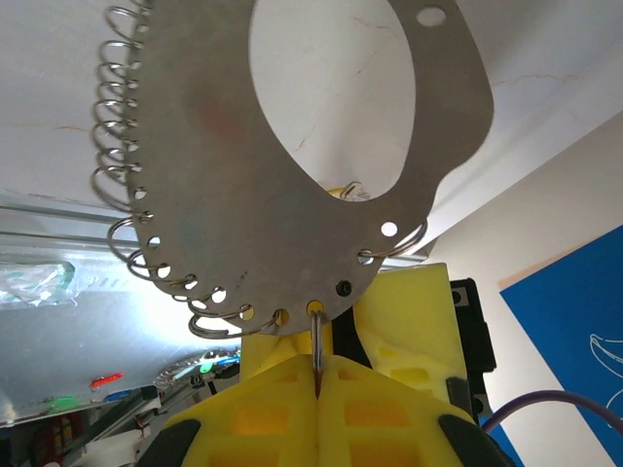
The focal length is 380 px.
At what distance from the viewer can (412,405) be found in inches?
2.65

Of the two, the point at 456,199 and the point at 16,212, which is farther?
the point at 456,199

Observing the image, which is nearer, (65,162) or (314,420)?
(314,420)

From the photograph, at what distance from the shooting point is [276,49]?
23.6 centimetres

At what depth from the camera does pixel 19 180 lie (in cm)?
24.3

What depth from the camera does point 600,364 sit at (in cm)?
59.3

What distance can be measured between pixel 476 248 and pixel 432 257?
0.283ft

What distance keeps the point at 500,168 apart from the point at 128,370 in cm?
66.1

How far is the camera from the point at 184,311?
0.521 metres

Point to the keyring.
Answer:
(316, 342)

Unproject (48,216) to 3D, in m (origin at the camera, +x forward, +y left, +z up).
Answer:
(0.279, 0.195, 0.012)

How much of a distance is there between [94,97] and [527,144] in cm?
49.9

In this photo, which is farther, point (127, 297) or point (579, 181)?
point (579, 181)

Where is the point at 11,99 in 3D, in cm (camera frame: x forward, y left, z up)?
(19.9, 15.8, 7.0)

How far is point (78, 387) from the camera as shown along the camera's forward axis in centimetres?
60.8

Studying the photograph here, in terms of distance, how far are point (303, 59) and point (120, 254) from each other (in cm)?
22.6

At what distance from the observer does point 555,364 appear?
629 millimetres

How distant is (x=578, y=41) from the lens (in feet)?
1.158
